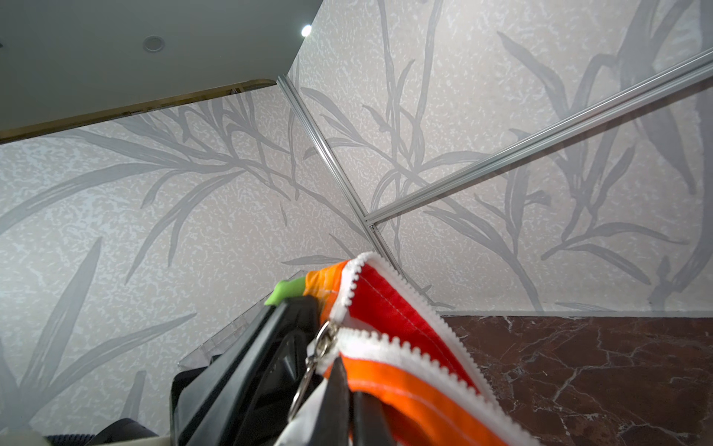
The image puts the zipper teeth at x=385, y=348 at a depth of 7.8 centimeters.
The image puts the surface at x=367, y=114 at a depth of 74.2 centimeters.
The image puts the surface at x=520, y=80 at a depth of 48.6 centimeters.
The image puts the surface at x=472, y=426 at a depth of 7.5 centimeters.
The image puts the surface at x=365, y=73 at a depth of 68.5 centimeters.
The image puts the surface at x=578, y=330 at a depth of 54.1 centimeters.
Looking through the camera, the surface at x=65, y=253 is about 50.2 centimeters away.
